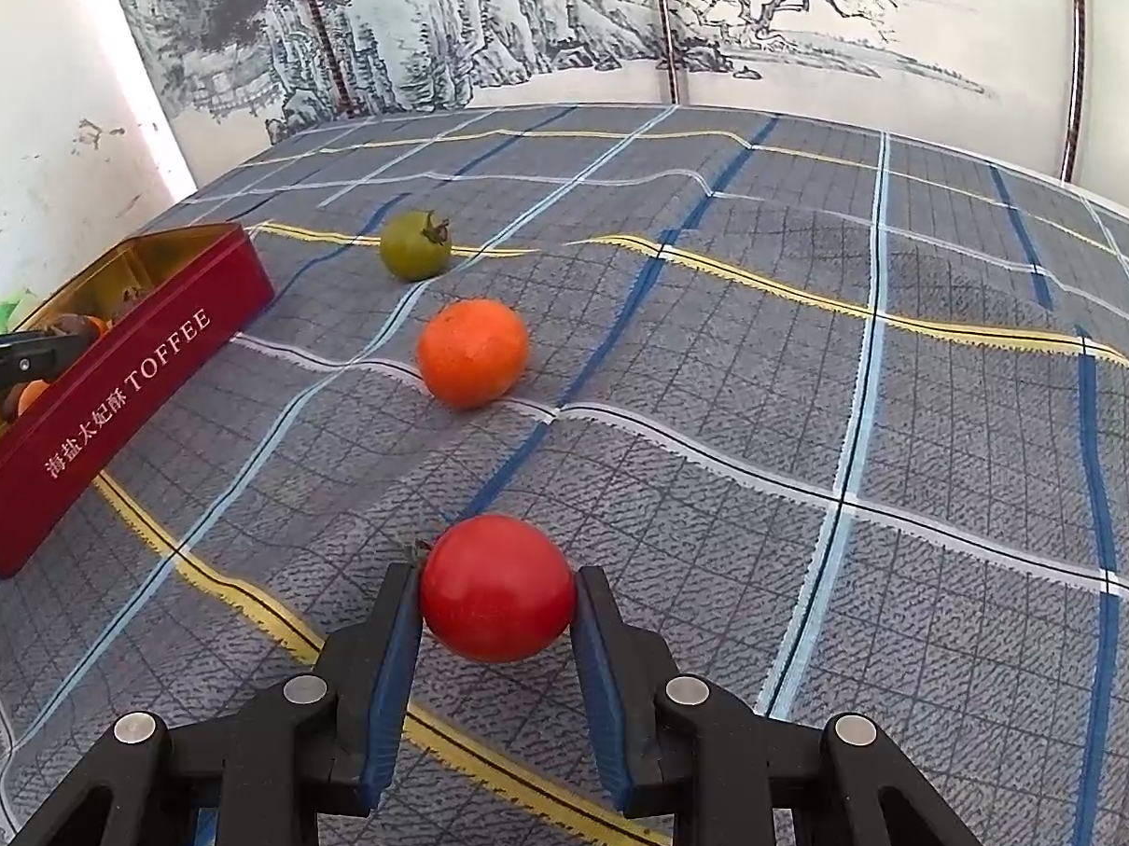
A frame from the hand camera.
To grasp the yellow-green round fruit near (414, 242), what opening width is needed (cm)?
3.7 cm
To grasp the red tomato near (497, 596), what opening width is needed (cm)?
3.0 cm
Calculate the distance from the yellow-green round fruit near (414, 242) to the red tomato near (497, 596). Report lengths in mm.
218 mm
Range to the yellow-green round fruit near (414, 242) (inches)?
10.9 in
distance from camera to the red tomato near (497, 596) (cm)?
10.4 cm
